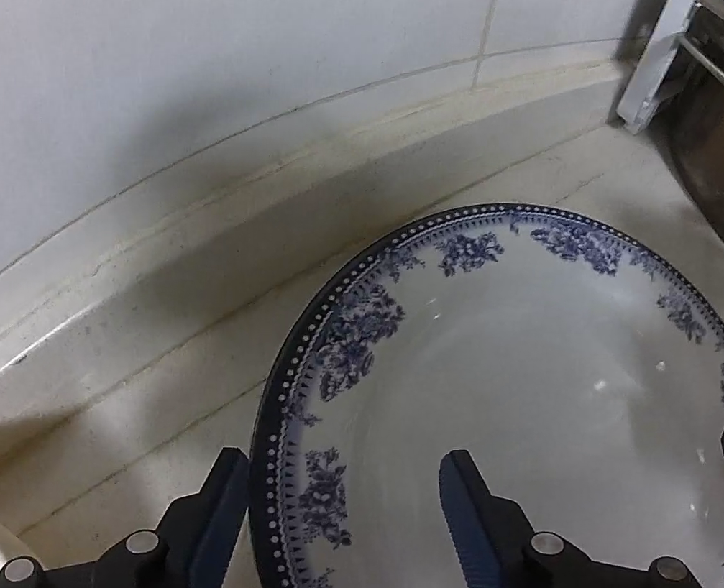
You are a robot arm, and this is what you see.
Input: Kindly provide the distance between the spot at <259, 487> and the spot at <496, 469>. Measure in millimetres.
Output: Roughly 77 mm.
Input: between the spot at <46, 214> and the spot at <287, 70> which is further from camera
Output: The more distant is the spot at <287, 70>.
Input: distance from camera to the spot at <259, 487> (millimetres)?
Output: Estimated at 114 mm.
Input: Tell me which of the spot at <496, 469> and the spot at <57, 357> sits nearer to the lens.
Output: The spot at <57, 357> is closer to the camera.
